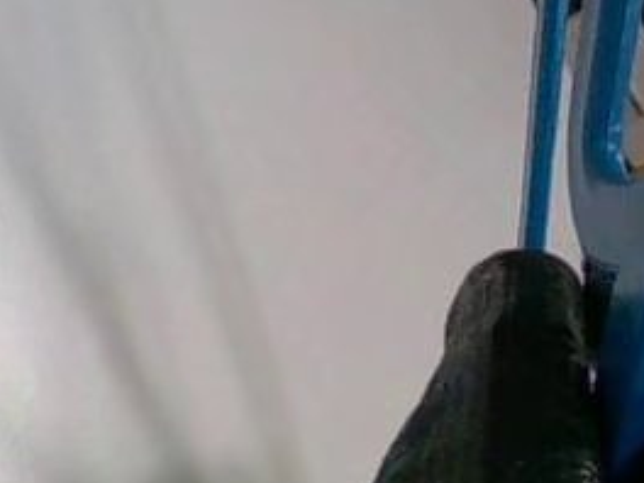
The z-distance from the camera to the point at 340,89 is 342 mm.
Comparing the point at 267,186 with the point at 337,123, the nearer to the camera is the point at 267,186.
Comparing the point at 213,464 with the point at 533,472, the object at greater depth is the point at 213,464.
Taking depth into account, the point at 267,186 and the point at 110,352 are 84 mm apart.
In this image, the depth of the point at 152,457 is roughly 206 mm.
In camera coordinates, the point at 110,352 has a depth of 208 mm.
